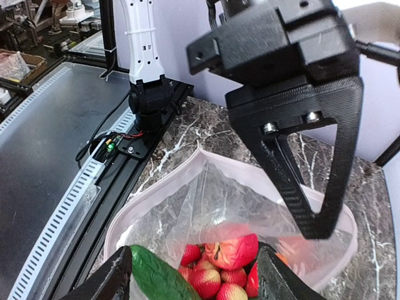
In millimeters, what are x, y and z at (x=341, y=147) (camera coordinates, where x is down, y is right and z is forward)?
(-1, 62, 75)

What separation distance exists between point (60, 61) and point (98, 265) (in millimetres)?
776

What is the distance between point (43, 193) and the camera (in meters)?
0.375

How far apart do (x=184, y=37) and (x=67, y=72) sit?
0.443 m

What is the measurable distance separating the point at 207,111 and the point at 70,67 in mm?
548

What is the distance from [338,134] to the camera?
74 millimetres

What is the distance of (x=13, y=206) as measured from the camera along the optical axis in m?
0.340

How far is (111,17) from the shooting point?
0.535m

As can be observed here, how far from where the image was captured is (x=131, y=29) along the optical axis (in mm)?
328

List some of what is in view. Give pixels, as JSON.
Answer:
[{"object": "unsealed zipper", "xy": [164, 180]}]

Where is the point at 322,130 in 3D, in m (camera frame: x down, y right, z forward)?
(-0.062, 0.394, 0.574)

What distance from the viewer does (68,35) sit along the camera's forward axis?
2487 mm

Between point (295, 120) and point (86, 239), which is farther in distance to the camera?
point (86, 239)

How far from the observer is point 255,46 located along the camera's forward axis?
6.6cm

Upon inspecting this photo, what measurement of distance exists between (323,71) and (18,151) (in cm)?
61.9

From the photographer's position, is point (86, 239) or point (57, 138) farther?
point (57, 138)

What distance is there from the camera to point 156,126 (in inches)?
19.30
